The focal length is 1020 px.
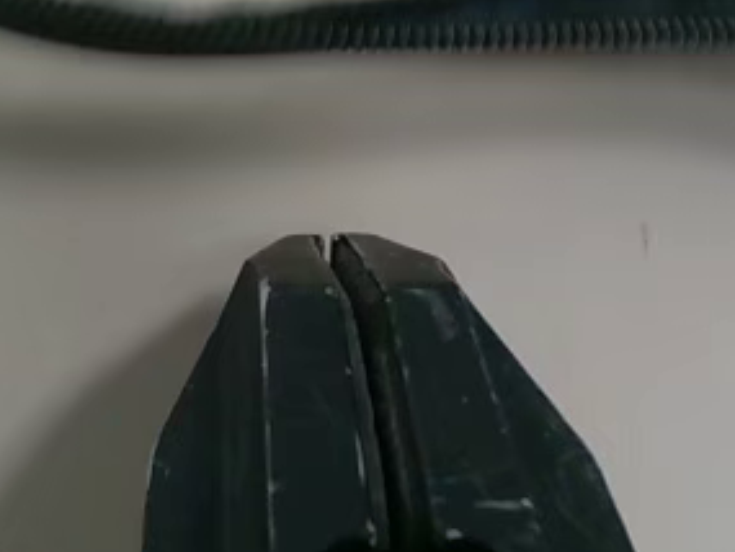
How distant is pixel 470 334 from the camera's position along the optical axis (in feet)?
0.250

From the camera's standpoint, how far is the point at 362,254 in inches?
3.53

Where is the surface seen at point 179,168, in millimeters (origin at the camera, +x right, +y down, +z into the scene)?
(-22, -13, 119)

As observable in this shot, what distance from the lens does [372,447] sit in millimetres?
67

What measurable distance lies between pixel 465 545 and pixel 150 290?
60 millimetres

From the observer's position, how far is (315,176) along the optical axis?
4.75 inches

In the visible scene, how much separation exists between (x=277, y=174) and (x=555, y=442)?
0.060 metres

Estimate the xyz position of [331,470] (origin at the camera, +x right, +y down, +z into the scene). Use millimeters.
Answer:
(-2, 12, 64)

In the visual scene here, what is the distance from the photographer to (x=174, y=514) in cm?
6.5

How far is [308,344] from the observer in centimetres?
7.3

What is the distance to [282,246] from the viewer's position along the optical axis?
94 mm

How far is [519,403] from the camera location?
72 millimetres

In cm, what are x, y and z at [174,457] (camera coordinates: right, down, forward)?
(-1.3, 1.2, 6.9)

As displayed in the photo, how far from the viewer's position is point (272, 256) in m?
0.089
